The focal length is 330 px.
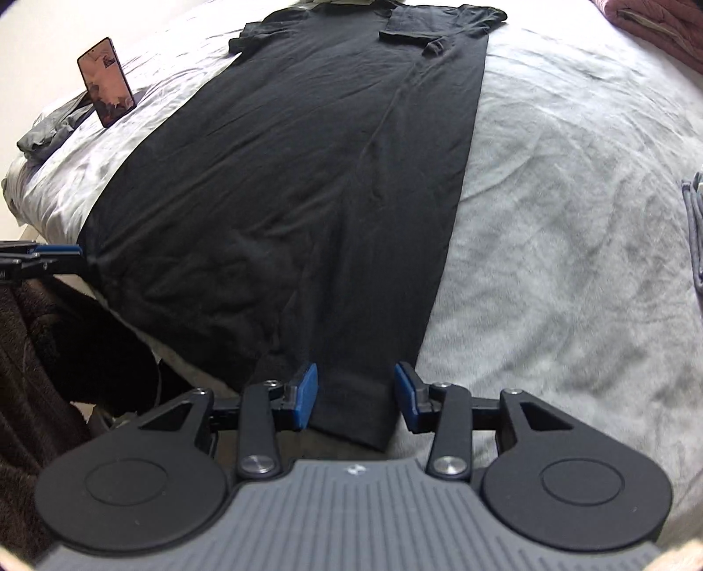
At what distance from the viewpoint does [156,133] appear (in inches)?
12.04

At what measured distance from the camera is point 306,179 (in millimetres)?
227

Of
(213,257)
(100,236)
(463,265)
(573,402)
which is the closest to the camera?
(573,402)

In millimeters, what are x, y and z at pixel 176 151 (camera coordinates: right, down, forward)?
(-183, -145, 280)

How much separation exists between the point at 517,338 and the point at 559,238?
0.251 ft

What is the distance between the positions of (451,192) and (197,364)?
195 millimetres

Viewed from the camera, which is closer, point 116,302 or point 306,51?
point 116,302

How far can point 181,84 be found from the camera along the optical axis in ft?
1.230

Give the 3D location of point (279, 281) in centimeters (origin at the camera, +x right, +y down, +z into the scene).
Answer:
(-4.4, -0.6, 19.0)

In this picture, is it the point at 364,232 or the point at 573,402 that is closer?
the point at 573,402

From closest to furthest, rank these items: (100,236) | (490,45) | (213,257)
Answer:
1. (213,257)
2. (100,236)
3. (490,45)

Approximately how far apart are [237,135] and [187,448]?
28.8 centimetres

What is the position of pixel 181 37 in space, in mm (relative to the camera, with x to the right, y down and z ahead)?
(-463, -683, 582)

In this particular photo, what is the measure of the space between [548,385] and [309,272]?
148mm

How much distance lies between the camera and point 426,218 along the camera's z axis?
195mm

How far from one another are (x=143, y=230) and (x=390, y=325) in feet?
0.713

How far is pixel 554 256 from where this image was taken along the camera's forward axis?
17.2 centimetres

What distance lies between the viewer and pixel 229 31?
19.04 inches

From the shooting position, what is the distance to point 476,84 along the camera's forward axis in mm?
254

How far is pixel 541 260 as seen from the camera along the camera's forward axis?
172mm

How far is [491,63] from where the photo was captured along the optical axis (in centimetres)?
28.4

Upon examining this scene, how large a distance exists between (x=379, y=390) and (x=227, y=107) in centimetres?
33.2

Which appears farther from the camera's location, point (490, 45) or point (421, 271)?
point (490, 45)
